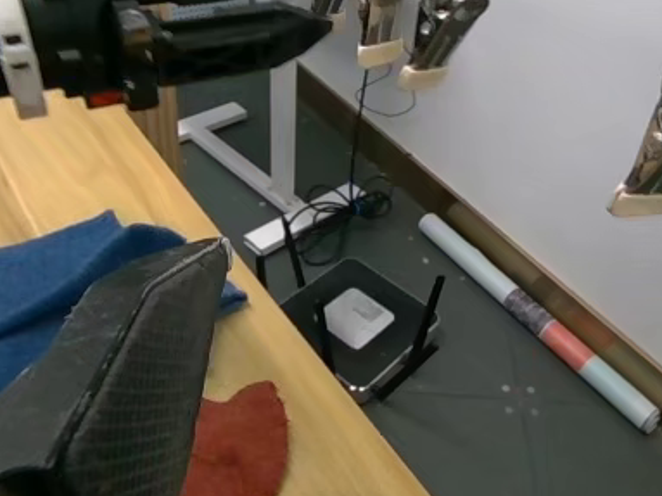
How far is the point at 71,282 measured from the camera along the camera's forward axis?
38.9 cm

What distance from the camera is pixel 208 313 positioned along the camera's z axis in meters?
0.103

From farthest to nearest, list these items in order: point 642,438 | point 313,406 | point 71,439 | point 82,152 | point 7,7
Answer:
point 642,438 > point 82,152 > point 313,406 > point 7,7 > point 71,439

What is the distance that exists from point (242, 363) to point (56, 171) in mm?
230

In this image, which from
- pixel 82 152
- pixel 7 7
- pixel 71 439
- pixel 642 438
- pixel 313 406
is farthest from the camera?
pixel 642 438

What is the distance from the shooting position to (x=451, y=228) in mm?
1402

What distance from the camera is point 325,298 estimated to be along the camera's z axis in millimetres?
1209

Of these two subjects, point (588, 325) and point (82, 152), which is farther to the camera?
point (588, 325)

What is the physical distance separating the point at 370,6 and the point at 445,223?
1.130 metres

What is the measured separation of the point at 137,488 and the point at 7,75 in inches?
7.96

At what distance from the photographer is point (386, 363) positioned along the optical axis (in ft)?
3.636

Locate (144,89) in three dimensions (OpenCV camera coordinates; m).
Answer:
(-0.068, -0.059, 0.254)

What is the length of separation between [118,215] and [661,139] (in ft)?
1.214

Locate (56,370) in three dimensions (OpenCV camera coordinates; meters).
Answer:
(-0.027, 0.012, 0.071)

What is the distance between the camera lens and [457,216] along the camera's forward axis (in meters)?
1.388

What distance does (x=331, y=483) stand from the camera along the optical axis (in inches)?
13.41

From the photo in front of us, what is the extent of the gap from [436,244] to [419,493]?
3.498ft

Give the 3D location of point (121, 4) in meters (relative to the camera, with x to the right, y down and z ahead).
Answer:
(-0.073, -0.086, 0.239)

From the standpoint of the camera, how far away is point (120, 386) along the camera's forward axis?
7.2 cm

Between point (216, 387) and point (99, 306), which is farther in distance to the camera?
point (216, 387)

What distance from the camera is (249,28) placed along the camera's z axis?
26.3 centimetres

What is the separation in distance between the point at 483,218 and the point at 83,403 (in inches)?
51.62

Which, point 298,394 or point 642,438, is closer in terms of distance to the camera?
point 298,394
